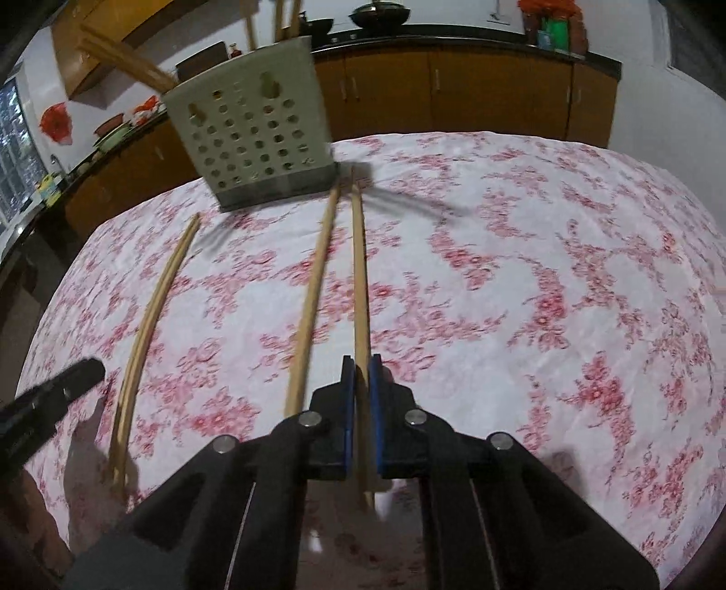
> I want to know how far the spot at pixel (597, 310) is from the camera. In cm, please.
Somewhere near 12.5 centimetres.
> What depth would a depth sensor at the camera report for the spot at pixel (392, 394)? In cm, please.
Looks like 8.5 centimetres.
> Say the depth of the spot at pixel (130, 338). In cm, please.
The depth is 17.3 centimetres.
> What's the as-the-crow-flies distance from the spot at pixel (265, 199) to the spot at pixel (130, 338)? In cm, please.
18.3 centimetres
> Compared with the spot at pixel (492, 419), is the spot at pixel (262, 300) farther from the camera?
yep
